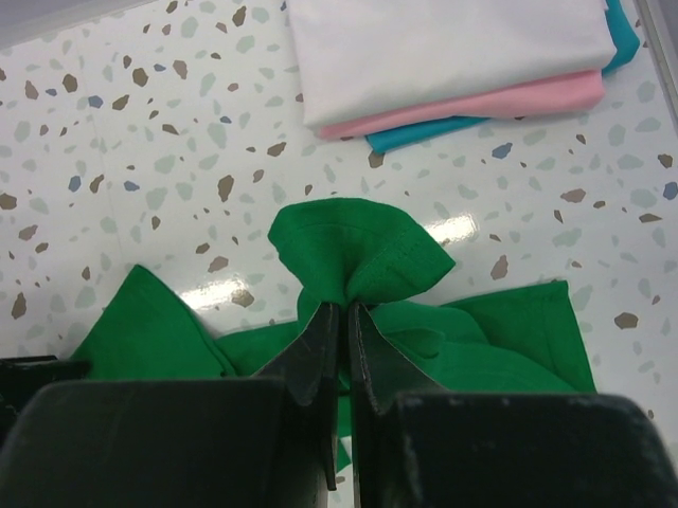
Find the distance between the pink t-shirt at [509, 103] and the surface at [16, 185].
Around 18.0 in.
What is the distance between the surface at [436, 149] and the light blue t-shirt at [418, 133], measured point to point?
Around 0.9 in.
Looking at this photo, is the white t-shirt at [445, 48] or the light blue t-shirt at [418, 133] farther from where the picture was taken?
The light blue t-shirt.
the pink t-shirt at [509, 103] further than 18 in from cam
No.
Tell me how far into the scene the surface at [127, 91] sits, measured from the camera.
Around 15.5 in.
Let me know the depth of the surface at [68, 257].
Around 15.3 in.
